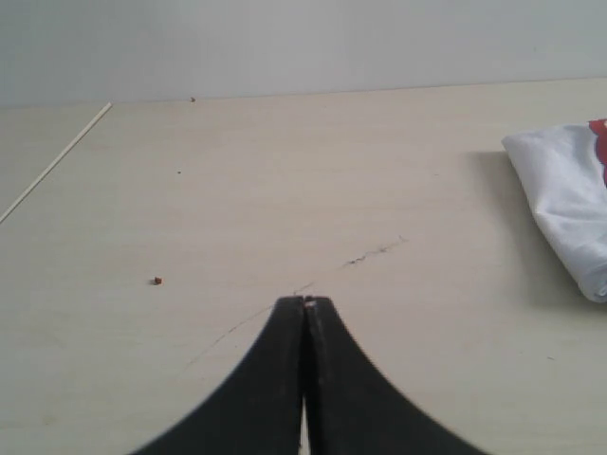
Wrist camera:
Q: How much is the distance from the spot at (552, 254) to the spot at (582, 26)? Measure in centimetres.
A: approximately 40.1 cm
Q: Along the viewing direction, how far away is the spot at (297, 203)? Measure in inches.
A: approximately 18.0 in
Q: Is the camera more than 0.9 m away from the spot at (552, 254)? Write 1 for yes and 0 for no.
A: 0
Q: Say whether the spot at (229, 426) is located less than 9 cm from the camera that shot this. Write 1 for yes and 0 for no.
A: 1
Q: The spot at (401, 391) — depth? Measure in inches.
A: approximately 11.3 in
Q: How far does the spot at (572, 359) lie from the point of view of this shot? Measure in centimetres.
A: approximately 29.4 cm
